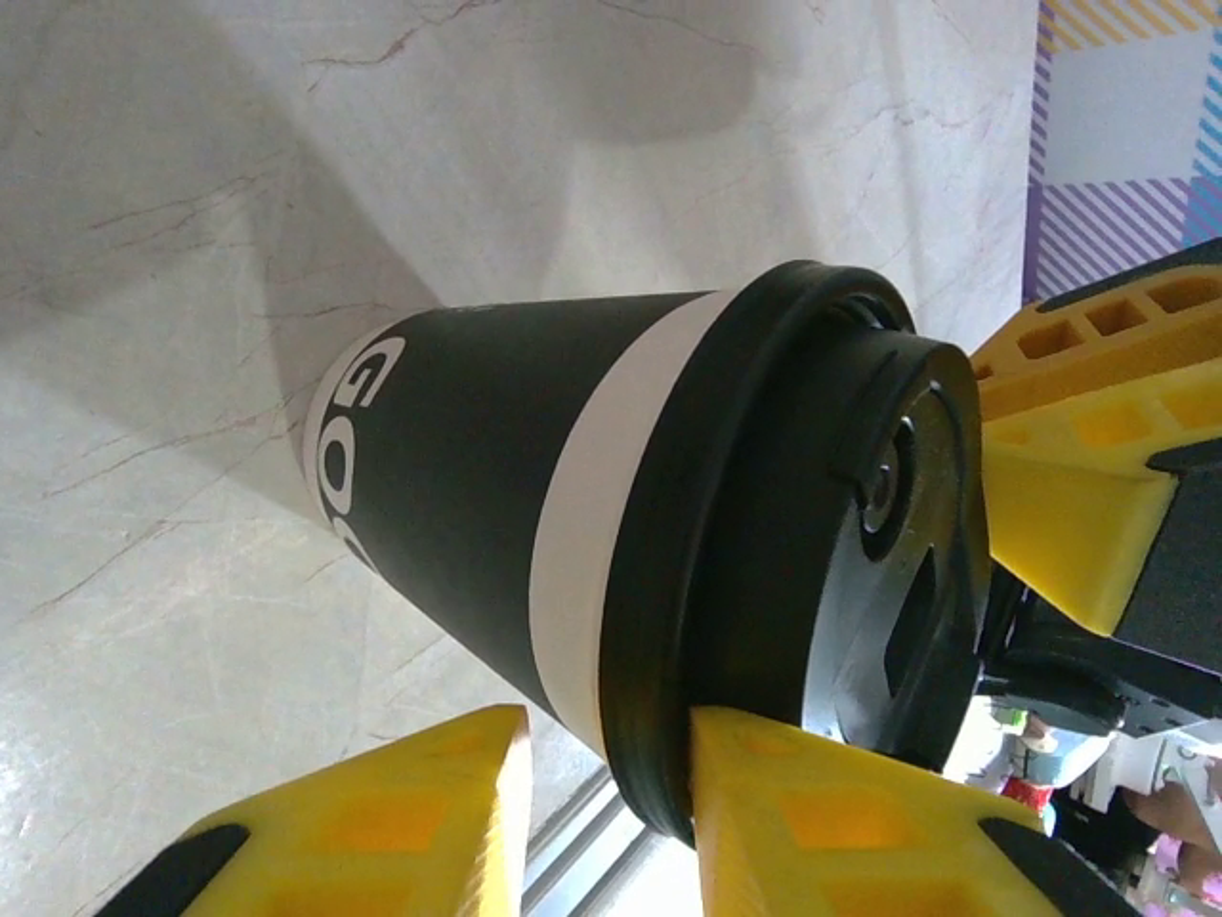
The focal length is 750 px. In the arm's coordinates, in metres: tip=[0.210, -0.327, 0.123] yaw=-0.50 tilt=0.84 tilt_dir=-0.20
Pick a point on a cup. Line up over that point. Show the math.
Cup: at (516, 497)
Spot straight below the gripper: (606, 744)
Offset right in the image ≈ 0.005 m (measured parallel to the ground, though from here the point appears left of the landing spot)
Offset up in the image ≈ 0.027 m
Image right, in the arm's axes = (cos(yaw), sin(yaw)) = (cos(-0.50), sin(-0.50)) = (0.878, -0.479)
Image up, in the arm's axes = (-sin(yaw), cos(yaw)) = (0.479, 0.878)
Move = offset right × image right + offset up × image up = 0.005 × (0.878, -0.479) + 0.027 × (0.479, 0.878) = (0.017, 0.021) m
Goal = tip + move = (0.210, -0.327) + (0.017, 0.021) = (0.227, -0.306) m
Length of the move = √(0.017² + 0.021²) = 0.027 m
Lined up already (within 0.02 m)? 0.027 ≥ 0.02, so no
